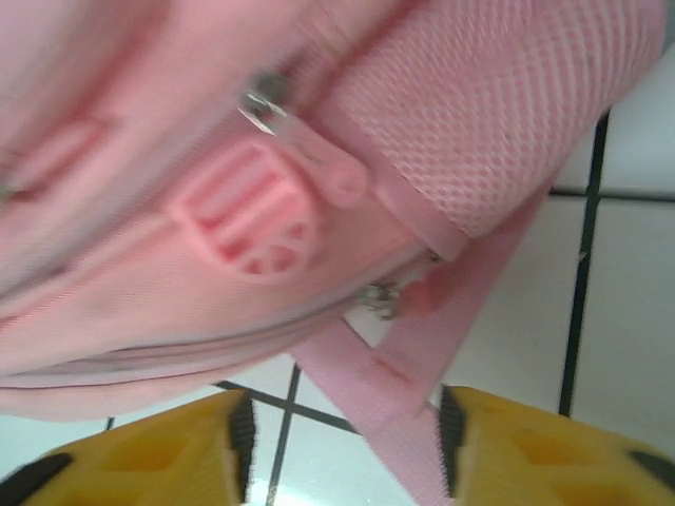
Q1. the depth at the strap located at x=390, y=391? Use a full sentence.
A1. From where the picture was taken, the strap located at x=390, y=391 is about 15.6 cm away.

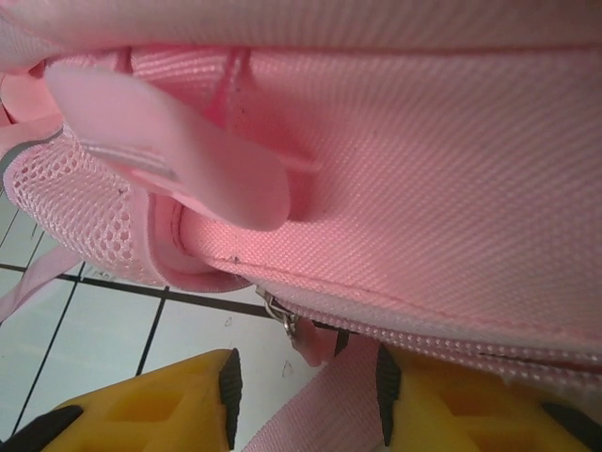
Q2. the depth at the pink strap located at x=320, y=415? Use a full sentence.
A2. From where the picture was taken, the pink strap located at x=320, y=415 is about 10.6 cm away.

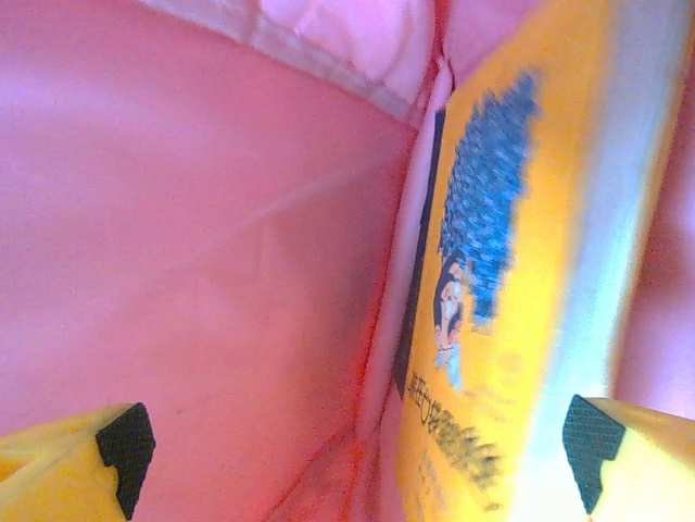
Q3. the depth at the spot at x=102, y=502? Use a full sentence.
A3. From where the picture was taken, the spot at x=102, y=502 is about 7.7 cm away.

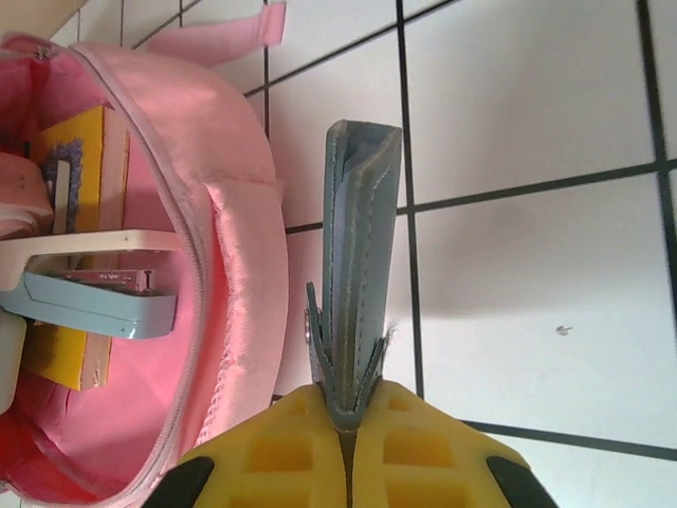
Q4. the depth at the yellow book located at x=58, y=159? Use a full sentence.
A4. From where the picture was taken, the yellow book located at x=58, y=159 is about 33.6 cm away.

